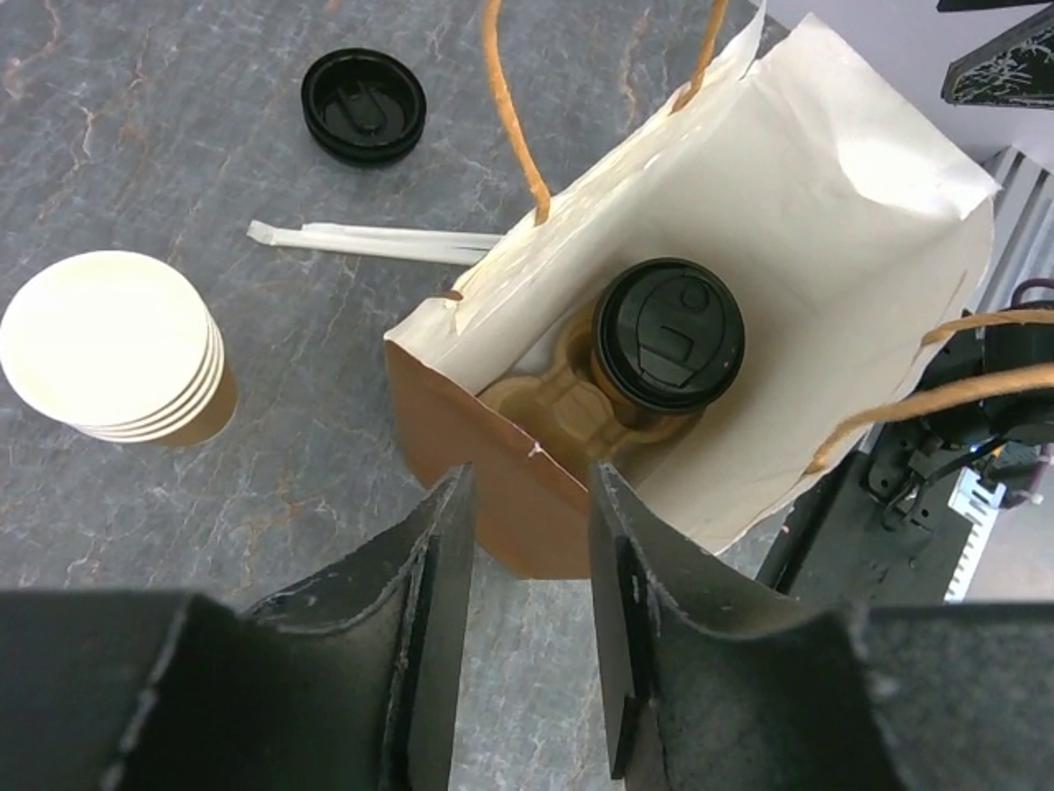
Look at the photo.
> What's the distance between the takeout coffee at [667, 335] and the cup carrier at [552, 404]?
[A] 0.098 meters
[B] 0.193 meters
A
